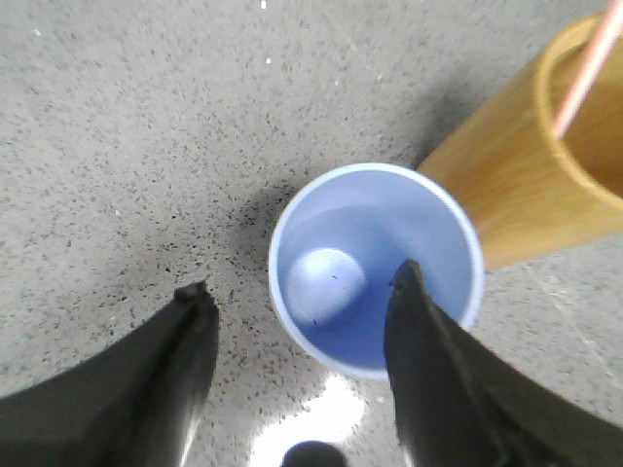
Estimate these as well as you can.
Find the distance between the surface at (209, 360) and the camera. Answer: 11.5 cm.
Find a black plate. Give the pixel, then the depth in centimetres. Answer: Not in view.
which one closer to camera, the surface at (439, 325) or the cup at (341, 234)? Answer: The surface at (439, 325).
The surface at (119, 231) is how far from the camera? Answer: 26.5 cm.
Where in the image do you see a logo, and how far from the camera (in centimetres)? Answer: Logo not found.
